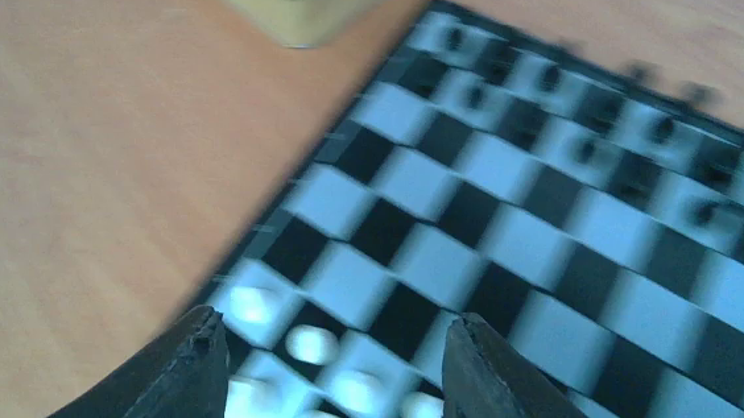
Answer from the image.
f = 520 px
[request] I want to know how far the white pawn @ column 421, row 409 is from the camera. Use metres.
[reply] It's about 0.222m away.
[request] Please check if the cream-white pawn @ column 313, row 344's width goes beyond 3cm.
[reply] no
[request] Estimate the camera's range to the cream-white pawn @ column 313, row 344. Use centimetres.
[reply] About 23.5cm from the camera.
